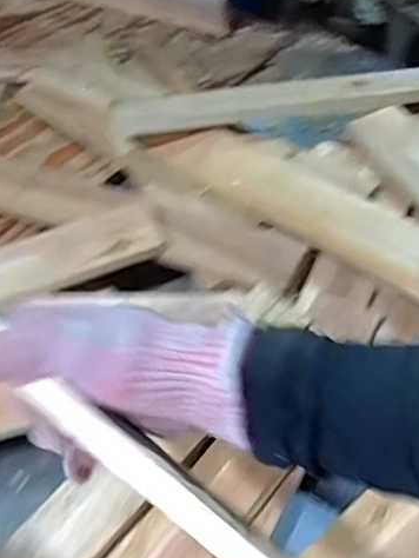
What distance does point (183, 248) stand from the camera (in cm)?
63.5

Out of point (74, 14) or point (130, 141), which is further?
point (74, 14)

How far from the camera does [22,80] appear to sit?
35.82 inches

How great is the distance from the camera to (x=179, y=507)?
0.996 feet

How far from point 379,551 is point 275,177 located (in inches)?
13.89

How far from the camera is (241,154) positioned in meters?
0.685

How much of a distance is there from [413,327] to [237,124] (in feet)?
0.976

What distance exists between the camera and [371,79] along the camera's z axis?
28.06 inches

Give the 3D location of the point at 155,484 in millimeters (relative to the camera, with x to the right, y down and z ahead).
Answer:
(-24, 93, 306)

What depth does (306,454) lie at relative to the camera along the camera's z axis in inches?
12.25

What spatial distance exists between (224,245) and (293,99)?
0.642 feet

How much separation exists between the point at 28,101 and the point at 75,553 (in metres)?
0.587

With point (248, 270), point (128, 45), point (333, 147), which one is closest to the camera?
point (248, 270)

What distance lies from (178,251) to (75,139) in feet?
0.881

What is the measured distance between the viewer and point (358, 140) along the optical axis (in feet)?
2.302

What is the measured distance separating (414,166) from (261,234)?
17.3cm

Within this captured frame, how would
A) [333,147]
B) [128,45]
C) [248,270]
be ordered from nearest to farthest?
[248,270], [333,147], [128,45]

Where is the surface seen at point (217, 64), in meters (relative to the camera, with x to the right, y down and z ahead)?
(0.012, -0.312, 0.955)

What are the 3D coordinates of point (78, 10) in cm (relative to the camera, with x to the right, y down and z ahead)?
(-21.6, -44.4, 109.7)

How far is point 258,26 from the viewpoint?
3.241 ft

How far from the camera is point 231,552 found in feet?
0.982

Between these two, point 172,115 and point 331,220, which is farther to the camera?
point 172,115

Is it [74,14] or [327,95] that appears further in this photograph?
[74,14]
